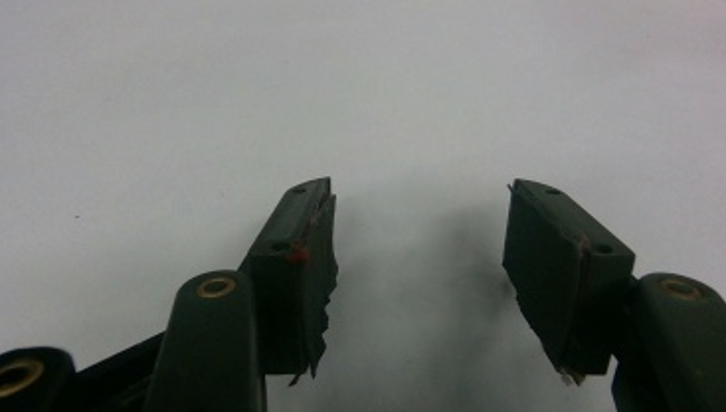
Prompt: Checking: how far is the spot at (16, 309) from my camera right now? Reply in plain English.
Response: Along the camera's viewing axis, the spot at (16, 309) is 11 cm out.

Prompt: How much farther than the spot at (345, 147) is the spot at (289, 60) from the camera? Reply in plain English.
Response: The range offset of the spot at (289, 60) beyond the spot at (345, 147) is 2 cm.

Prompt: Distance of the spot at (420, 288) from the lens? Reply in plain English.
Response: As far as I can tell, the spot at (420, 288) is 12 cm from the camera.

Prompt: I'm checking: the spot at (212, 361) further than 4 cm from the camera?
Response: yes

